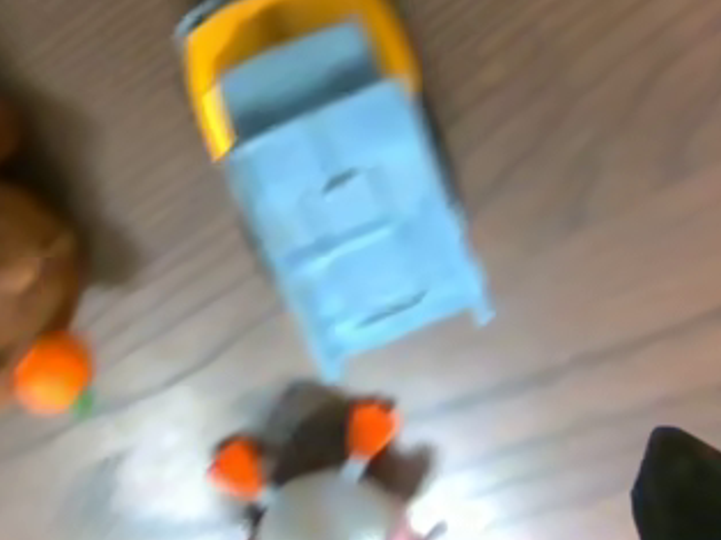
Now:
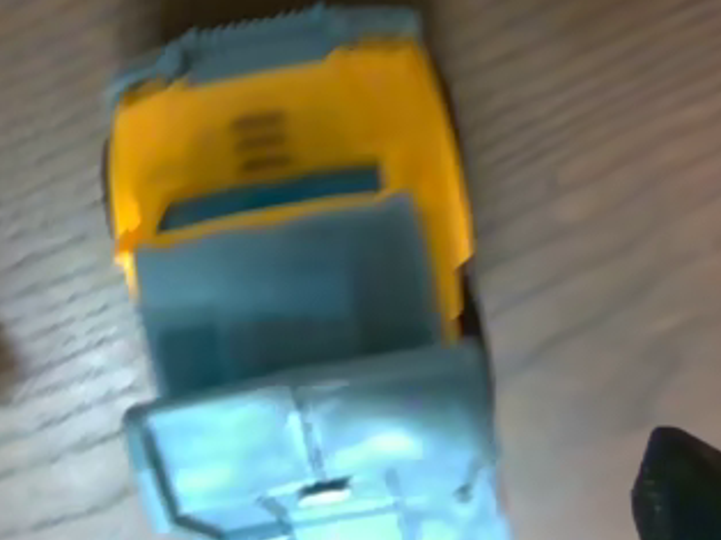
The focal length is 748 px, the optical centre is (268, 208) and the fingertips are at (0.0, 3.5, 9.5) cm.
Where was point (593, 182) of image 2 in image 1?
[504, 51]
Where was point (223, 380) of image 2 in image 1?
[273, 123]
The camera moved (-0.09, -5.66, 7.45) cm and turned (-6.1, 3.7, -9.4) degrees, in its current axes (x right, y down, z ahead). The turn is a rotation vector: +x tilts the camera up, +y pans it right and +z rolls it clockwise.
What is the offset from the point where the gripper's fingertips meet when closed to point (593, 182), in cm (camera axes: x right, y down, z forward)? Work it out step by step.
Same point in image 1: (504, 51)
Lens distortion: small
With the camera's turn undone = (504, 51) rotated by (6.1, -3.7, 9.4) degrees = (486, 7)
Disparity in y = 7 - 182 = -175 px
Pixels from centre = 7 - 208 = -201 px
Depth = (focal length · move down - pixels from centre · move ahead) / disparity = (748 · (-5.66) - (-201) · 7.45) / (-175) = (-4233.68 - (-1497.45)) / (-175) = -2736.23 / (-175) = 15.6 cm
Right of the camera = (x - centre x) · depth / focal length = (593 - 268) · 15.6 / 748 = 6.8 cm
Down from the camera = (y - centre y) · depth / focal length = (182 - 208) · 15.6 / 748 = -0.5 cm
From the fingertips = (right, down, depth) - fingertips = (6.8, -0.5, 15.6) - (0.0, 3.5, 9.5) = (6.8, -4.0, 6.1) cm
Between the fingers? no
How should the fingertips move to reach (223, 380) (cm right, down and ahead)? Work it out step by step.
Same point in image 1: (273, 123)
Lens distortion: small
With the camera's turn undone = (273, 123) rotated by (6.1, -3.7, 9.4) degrees = (245, 39)
Disparity in y = 39 - 380 = -341 px
Pixels from centre = 39 - 208 = -169 px
Depth = (focal length · move down - pixels from centre · move ahead) / disparity = (748 · (-5.66) - (-169) · 7.45) / (-341) = (-4233.68 - (-1259.05)) / (-341) = -2974.63 / (-341) = 8.7 cm
Right of the camera = (x - centre x) · depth / focal length = (223 - 268) · 8.7 / 748 = -0.5 cm
Down from the camera = (y - centre y) · depth / focal length = (380 - 208) · 8.7 / 748 = 2.0 cm
From the fingertips = (right, down, depth) - fingertips = (-0.5, 2.0, 8.7) - (0.0, 3.5, 9.5) = (-0.5, -1.5, -0.8) cm
Between the fingers? maybe
